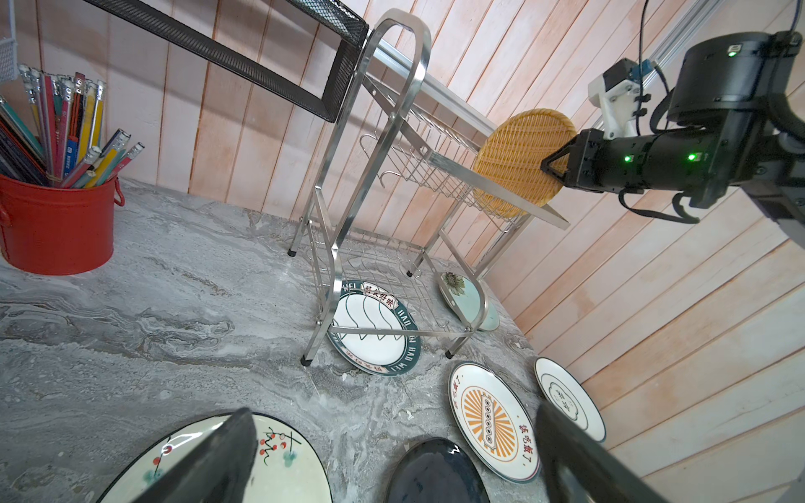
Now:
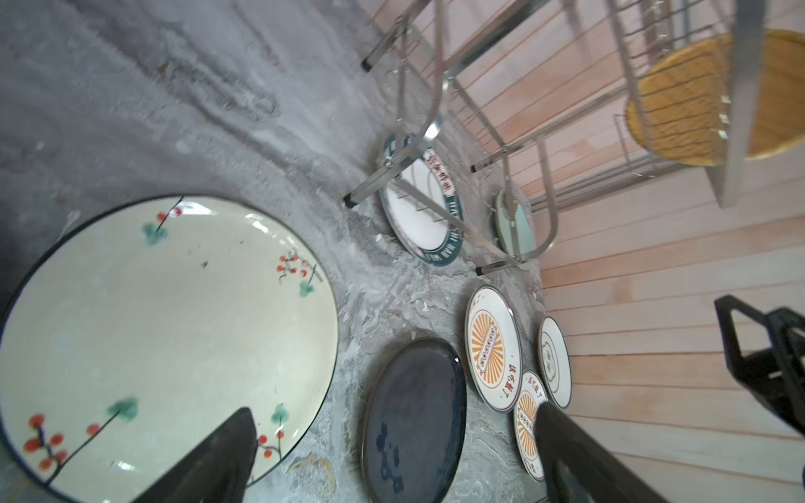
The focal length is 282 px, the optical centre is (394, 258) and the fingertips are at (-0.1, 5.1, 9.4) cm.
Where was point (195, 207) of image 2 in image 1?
[181, 438]
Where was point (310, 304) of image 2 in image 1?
[297, 470]
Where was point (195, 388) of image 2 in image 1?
out of view
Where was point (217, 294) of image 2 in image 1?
out of view
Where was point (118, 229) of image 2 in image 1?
[124, 489]
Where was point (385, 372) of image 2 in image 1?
[388, 498]
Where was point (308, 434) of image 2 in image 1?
out of view
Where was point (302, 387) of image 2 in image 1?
out of view
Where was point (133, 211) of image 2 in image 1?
[135, 467]
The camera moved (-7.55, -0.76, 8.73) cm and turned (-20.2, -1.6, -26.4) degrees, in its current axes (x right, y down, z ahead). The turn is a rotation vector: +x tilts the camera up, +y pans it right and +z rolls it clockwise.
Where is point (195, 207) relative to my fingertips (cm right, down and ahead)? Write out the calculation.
Same point in image 1: (181, 438)
Lens distortion: small, but non-square pixels can throw off triangulation
Estimated depth ≈ 21.8 cm
Right of the camera = (x − centre x) × depth ÷ focal length = (195 − 394) × 21.8 ÷ 282 = -15.4 cm
Down from the camera = (y − centre y) × depth ÷ focal length = (207 − 258) × 21.8 ÷ 282 = -3.9 cm
Offset = (right, down, depth) − fingertips = (-15.4, -3.9, 21.8) − (-0.1, 5.1, 9.4) = (-15.3, -9.0, 12.4) cm
Between the fingers? no
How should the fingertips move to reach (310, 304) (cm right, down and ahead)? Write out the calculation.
Same point in image 1: (297, 470)
Lens distortion: small, but non-square pixels can throw off triangulation
Estimated depth ≈ 27.4 cm
Right of the camera ≈ -8.1 cm
Down from the camera ≈ 4.1 cm
Offset = (right, down, depth) − fingertips = (-8.1, 4.1, 27.4) − (-0.1, 5.1, 9.4) = (-8.0, -1.0, 18.0) cm
Between the fingers? no
